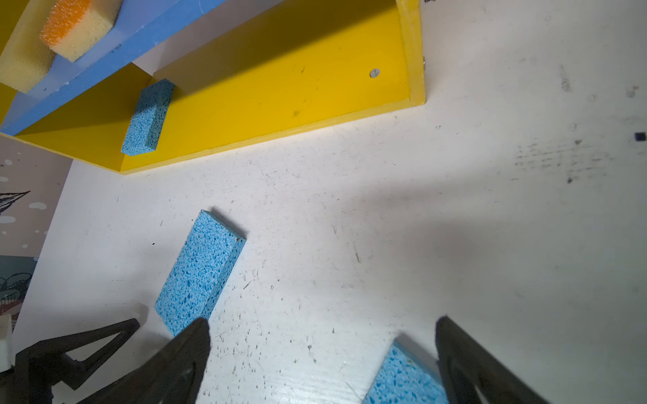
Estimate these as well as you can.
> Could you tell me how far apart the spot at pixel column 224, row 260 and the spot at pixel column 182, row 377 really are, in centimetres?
Around 17.2 centimetres, point to point.
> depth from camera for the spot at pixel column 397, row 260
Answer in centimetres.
Roughly 17.9 centimetres from the viewpoint.
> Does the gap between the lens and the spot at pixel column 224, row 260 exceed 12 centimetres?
yes
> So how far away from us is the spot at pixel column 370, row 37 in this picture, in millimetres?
About 233 millimetres from the camera.
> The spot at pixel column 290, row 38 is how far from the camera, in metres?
Approximately 0.289 metres.
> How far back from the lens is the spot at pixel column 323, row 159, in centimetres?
Around 23.6 centimetres.
